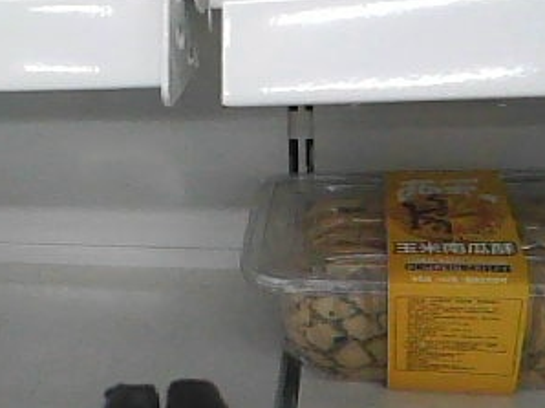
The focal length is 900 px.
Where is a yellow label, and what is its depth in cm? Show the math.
Position in the image: (458, 280)
Edges: (388, 284), (528, 280)
Apparent span = √((528 - 388)² + (284 - 280)²) = 140 px
Physical span ≈ 7.4 cm
Depth = focal length · physical span / apparent span = 900 · 7.4 / 140 = 47.6 cm
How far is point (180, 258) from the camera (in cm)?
71.2
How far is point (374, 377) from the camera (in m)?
0.551
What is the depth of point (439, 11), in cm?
23.4
